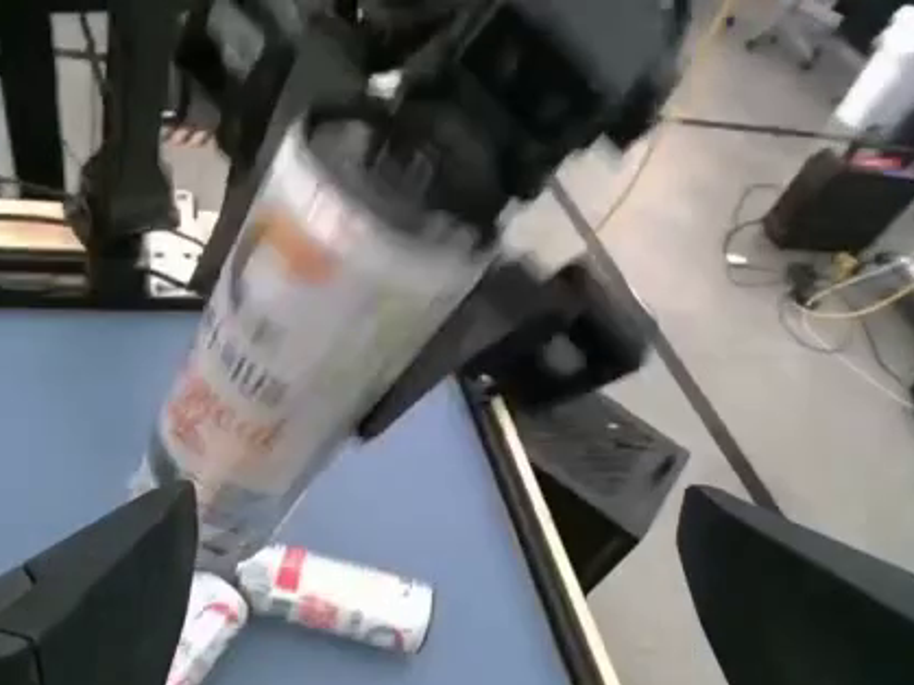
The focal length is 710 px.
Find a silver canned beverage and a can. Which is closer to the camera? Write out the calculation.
Silver canned beverage: pixel (350, 271), depth ≈ 19.7 cm
Can: pixel (341, 598), depth ≈ 54.3 cm
Depths: 19.7 < 54.3
Closer: silver canned beverage
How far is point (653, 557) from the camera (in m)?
1.66
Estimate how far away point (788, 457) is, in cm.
206.5
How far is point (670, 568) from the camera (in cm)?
165.4
